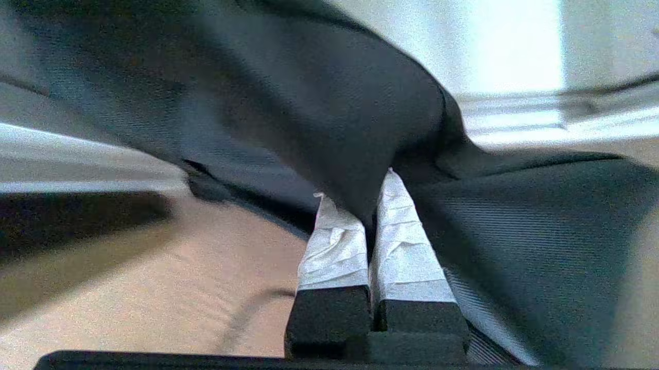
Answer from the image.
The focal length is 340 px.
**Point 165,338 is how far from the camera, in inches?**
24.6 inches.

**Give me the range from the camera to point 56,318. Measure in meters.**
0.599 meters.

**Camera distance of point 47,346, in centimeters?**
59.3 centimeters.

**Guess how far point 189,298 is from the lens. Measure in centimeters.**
63.6 centimeters.

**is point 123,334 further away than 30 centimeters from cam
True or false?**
True.

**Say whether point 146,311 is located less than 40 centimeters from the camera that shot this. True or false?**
False.

